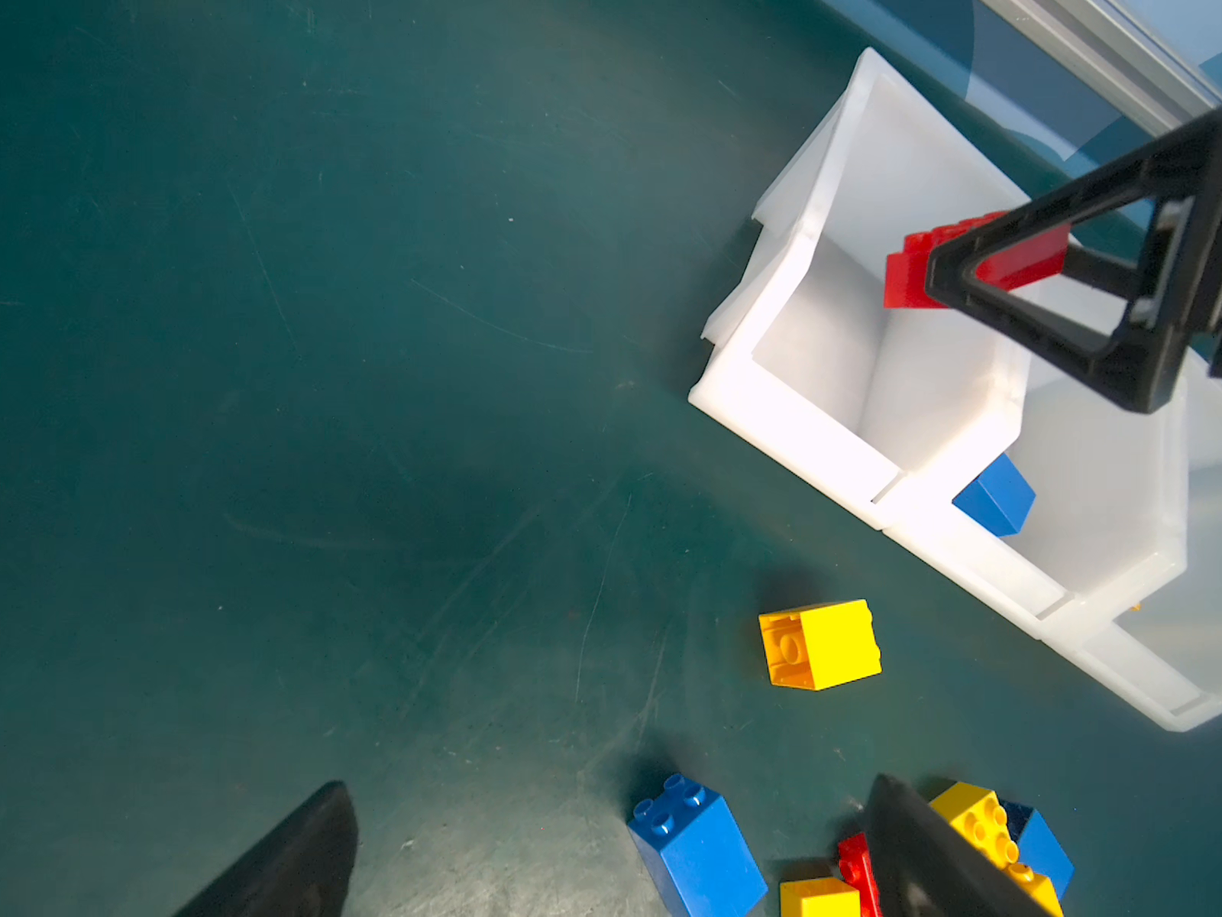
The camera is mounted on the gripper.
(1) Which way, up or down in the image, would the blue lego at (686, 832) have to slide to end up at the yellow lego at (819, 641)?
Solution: up
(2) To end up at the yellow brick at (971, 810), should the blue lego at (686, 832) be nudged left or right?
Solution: right
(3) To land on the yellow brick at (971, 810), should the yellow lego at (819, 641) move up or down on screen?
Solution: down
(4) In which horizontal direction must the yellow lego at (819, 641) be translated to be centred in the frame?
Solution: left
